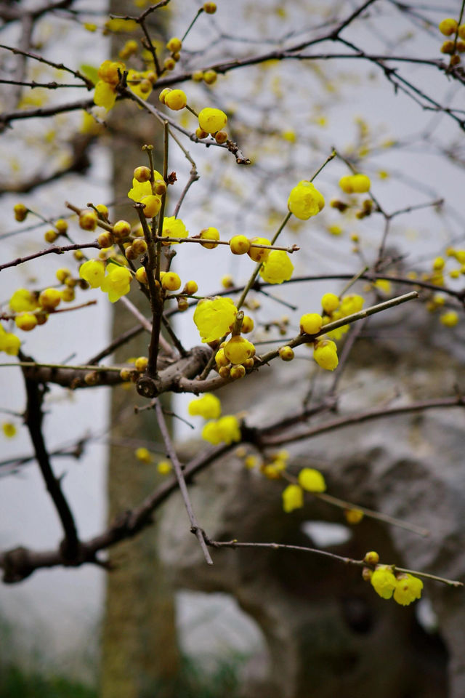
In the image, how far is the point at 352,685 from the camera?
1424 millimetres

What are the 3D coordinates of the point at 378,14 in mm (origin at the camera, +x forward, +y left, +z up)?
(762, -217, 497)

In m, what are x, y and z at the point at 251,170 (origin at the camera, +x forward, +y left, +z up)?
(1.09, -0.04, 0.38)

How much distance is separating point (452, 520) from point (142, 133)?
1.57 m

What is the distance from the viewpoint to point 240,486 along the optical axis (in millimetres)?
1403

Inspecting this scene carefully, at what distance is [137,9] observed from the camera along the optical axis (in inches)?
78.1

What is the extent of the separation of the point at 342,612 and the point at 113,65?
152cm

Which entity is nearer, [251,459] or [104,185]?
[251,459]

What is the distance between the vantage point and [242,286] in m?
0.67

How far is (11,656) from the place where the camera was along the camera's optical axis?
2.30 meters

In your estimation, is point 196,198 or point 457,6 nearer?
point 457,6

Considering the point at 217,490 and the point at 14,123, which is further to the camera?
the point at 14,123

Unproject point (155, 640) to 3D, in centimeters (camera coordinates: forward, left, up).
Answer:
(185, 28, -105)

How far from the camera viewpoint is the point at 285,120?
1.96 metres

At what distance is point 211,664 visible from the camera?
7.39ft

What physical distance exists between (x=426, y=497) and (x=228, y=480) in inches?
20.5

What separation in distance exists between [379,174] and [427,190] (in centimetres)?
10

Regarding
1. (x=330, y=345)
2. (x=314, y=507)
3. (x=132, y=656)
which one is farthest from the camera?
(x=132, y=656)

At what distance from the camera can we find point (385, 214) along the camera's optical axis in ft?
2.08

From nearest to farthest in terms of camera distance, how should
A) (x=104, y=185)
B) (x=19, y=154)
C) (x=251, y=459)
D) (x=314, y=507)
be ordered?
(x=251, y=459) < (x=314, y=507) < (x=104, y=185) < (x=19, y=154)

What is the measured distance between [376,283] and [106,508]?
1.46 meters

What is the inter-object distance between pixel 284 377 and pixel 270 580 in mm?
587

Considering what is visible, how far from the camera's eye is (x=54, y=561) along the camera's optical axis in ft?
2.64
